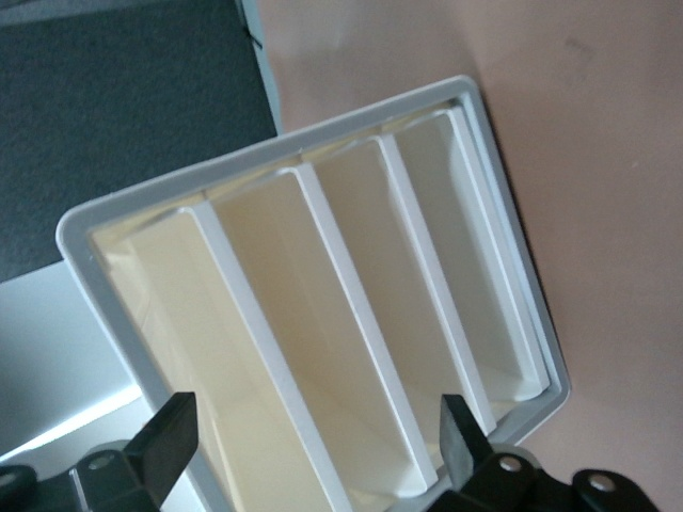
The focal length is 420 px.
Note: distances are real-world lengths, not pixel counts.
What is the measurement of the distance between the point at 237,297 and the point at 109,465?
13.9 centimetres

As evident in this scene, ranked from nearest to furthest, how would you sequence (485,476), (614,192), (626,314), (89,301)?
(485,476), (89,301), (614,192), (626,314)

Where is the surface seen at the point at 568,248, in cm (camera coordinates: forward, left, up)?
(30.2, -16.4, 0.9)

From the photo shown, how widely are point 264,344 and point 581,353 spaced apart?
0.840 feet

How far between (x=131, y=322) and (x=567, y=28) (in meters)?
0.298

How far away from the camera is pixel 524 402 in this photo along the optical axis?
356 millimetres

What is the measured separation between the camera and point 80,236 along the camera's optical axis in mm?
204

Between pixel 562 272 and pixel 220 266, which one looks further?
pixel 562 272

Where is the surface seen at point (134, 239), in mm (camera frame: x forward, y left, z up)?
(245, 125, 13)

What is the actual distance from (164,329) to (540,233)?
280mm

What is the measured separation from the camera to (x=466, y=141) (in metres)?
0.315

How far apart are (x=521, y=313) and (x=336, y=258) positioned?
0.574 feet

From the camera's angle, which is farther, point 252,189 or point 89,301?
point 252,189

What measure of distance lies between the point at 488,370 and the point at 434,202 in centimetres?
17.6

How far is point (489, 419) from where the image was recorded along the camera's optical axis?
33.0cm

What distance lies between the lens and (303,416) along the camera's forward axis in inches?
10.09

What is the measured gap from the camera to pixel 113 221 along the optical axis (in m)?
0.212

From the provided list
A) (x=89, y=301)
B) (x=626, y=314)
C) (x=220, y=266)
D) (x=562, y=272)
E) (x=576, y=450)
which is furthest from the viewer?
(x=576, y=450)

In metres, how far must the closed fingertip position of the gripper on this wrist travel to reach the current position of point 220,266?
0.109

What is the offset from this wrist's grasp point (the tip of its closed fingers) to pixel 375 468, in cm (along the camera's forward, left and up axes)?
(16.3, -3.4, -10.4)

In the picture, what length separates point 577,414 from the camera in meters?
0.362

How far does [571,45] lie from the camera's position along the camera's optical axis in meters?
0.244

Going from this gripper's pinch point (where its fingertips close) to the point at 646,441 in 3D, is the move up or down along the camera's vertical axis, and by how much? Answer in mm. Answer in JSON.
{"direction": "down", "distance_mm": 74}

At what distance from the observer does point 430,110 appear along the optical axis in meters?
0.304

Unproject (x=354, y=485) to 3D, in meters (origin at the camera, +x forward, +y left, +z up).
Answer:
(0.323, -0.008, -0.177)

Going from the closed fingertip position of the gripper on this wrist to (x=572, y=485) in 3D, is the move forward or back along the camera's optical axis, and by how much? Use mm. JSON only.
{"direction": "back", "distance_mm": 66}

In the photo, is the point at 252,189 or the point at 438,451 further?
the point at 438,451
